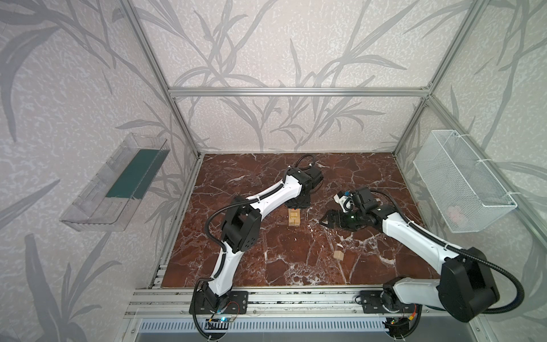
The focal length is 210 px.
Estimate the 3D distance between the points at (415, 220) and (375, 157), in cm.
40.8
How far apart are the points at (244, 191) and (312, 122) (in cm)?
51.4
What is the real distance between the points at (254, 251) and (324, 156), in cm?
65.2
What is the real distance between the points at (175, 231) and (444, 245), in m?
0.994
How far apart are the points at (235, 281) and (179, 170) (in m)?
0.647
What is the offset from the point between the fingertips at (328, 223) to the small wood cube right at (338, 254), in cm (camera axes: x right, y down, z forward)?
4.4, 12.7, 0.7
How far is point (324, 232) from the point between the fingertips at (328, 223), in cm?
10.4
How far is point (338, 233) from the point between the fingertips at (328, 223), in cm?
12.1
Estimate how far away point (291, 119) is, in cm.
111.3
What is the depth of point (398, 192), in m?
1.070
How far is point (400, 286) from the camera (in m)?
0.625
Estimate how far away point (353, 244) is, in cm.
89.4
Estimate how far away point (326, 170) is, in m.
1.165
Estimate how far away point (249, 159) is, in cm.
122.1
